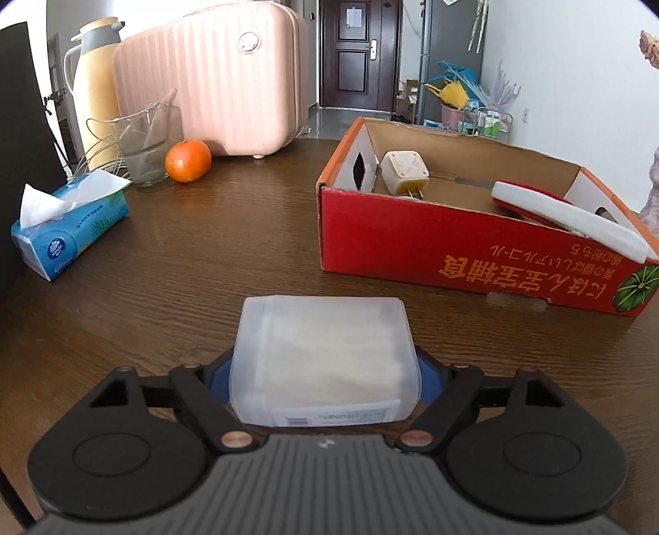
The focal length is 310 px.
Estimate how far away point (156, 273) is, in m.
0.24
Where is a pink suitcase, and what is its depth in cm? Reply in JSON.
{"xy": [234, 62], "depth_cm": 31.9}
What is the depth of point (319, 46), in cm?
361.8
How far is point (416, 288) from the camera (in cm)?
22.3
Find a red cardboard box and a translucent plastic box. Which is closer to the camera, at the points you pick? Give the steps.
Red cardboard box: at (454, 238), depth ≈ 18.8 cm
Translucent plastic box: at (314, 361), depth ≈ 12.4 cm
Comparison: 12.4 < 18.8
Answer: translucent plastic box
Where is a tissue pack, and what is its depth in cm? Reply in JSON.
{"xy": [65, 240], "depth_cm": 22.7}
